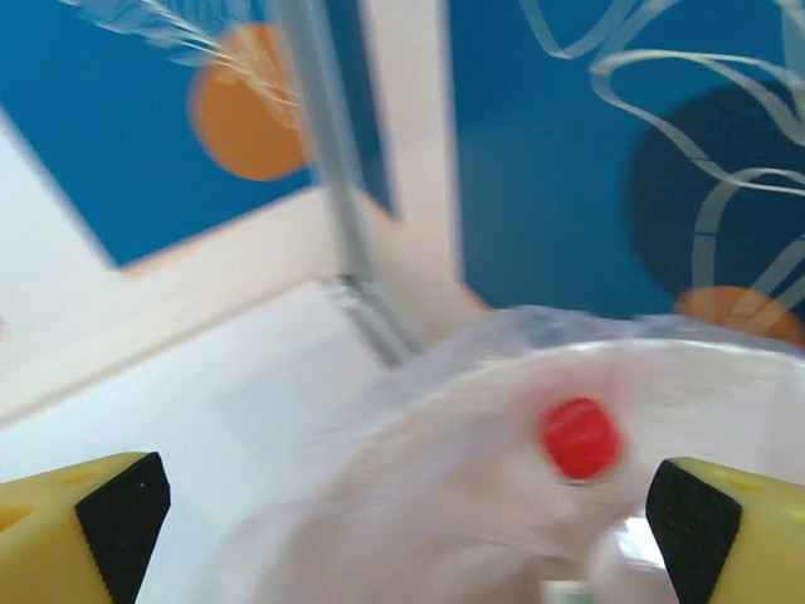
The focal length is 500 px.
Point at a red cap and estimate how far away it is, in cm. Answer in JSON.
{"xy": [580, 439], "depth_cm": 18.9}
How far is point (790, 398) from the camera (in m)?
0.167
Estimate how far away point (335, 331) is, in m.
0.609
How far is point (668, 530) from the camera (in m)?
0.088
